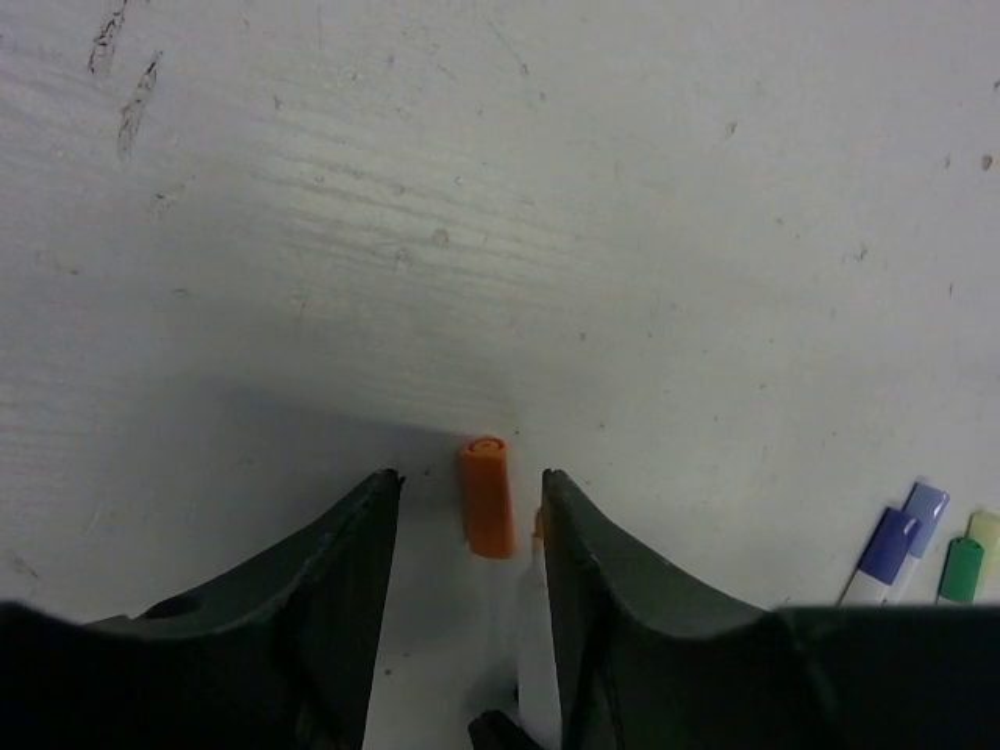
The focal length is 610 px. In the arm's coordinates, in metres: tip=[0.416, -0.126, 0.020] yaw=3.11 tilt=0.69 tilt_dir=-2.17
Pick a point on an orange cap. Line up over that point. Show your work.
Orange cap: at (488, 516)
Spot straight below the gripper: (465, 469)
Error right in the picture ≈ 0.005 m
Error up in the picture ≈ -0.014 m
Picture right, in the arm's axes = (cos(yaw), sin(yaw)) = (cos(3.11), sin(3.11)) = (-1.000, 0.032)
Picture up, in the arm's axes = (-sin(yaw), cos(yaw)) = (-0.032, -1.000)
Move = error right × picture right + error up × picture up = 0.005 × (-1.000, 0.032) + (-0.014) × (-0.032, -1.000) = (-0.005, 0.014) m
Goal = tip + move = (0.416, -0.126) + (-0.005, 0.014) = (0.411, -0.112) m
Distance to move = √((-0.005)² + 0.014²) = 0.015 m
Already lined up (within 0.02 m)? 0.015 < 0.02, so yes
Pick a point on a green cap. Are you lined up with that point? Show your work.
Green cap: at (963, 561)
Spot straight below the gripper: (465, 469)
Error right in the picture ≈ 0.252 m
Error up in the picture ≈ -0.092 m
Picture right, in the arm's axes = (cos(yaw), sin(yaw)) = (cos(3.11), sin(3.11)) = (-1.000, 0.032)
Picture up, in the arm's axes = (-sin(yaw), cos(yaw)) = (-0.032, -1.000)
Move = error right × picture right + error up × picture up = 0.252 × (-1.000, 0.032) + (-0.092) × (-0.032, -1.000) = (-0.249, 0.100) m
Goal = tip + move = (0.416, -0.126) + (-0.249, 0.100) = (0.167, -0.026) m
Distance to move = √((-0.249)² + 0.100²) = 0.268 m
Lined up (within 0.02 m)? 0.268 ≥ 0.02, so no
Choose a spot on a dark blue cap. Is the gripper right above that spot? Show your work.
Dark blue cap: at (897, 527)
Spot straight below the gripper: (465, 469)
Error right in the picture ≈ 0.193 m
Error up in the picture ≈ -0.061 m
Picture right, in the arm's axes = (cos(yaw), sin(yaw)) = (cos(3.11), sin(3.11)) = (-1.000, 0.032)
Picture up, in the arm's axes = (-sin(yaw), cos(yaw)) = (-0.032, -1.000)
Move = error right × picture right + error up × picture up = 0.193 × (-1.000, 0.032) + (-0.061) × (-0.032, -1.000) = (-0.191, 0.067) m
Goal = tip + move = (0.416, -0.126) + (-0.191, 0.067) = (0.225, -0.059) m
Distance to move = √((-0.191)² + 0.067²) = 0.202 m
Lined up (within 0.02 m)? 0.202 ≥ 0.02, so no
